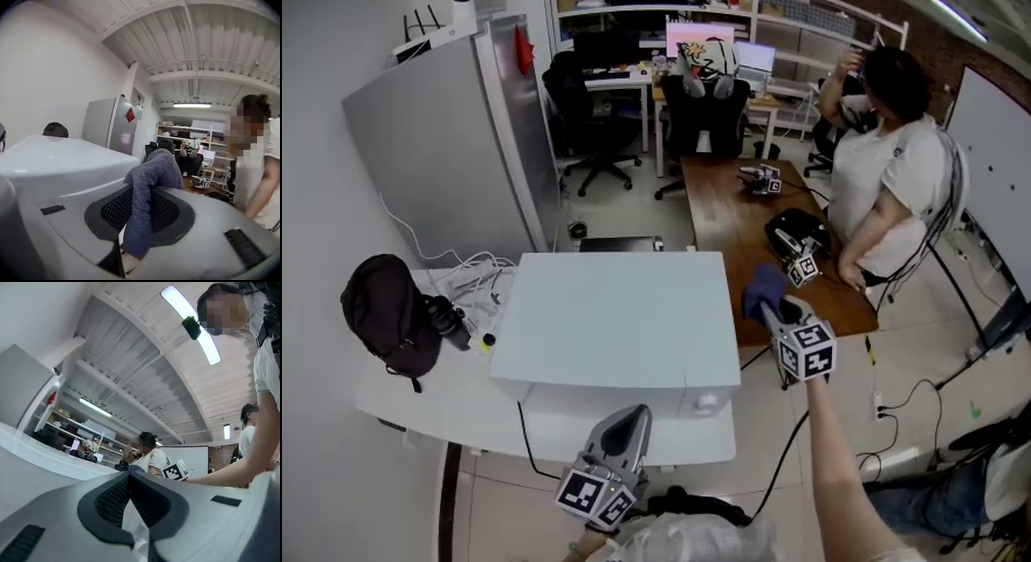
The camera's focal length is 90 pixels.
Checking: how far is the point at column 70, row 373 from my camera right now (metres)? Return JSON. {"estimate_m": 1.82}
Give me the depth of the point at column 154, row 342. (in metres) Return JSON. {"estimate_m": 1.19}
Can you tell me whether the point at column 169, row 368 or the point at column 138, row 408 is closer to the camera? Return JSON. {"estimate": "point at column 169, row 368"}
What distance is the point at column 104, row 375 from the camera at (metres)? Return JSON. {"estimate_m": 2.15}
